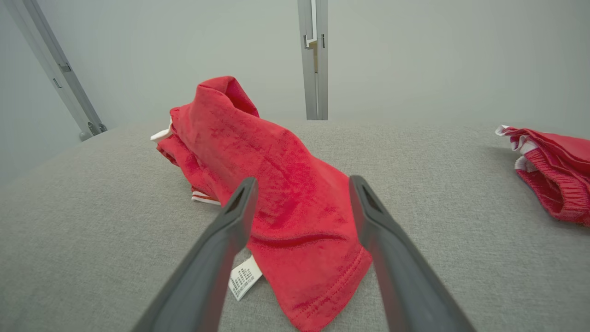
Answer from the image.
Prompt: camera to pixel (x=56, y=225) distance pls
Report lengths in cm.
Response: 27.8 centimeters

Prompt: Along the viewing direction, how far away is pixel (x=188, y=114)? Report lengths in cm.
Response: 22.4 centimeters

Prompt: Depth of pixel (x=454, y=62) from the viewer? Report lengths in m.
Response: 0.609 meters

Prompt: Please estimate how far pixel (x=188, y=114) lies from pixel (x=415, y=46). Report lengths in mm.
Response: 642 millimeters

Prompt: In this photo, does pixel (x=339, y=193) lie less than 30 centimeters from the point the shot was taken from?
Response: Yes

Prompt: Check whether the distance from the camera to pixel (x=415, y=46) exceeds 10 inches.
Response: Yes

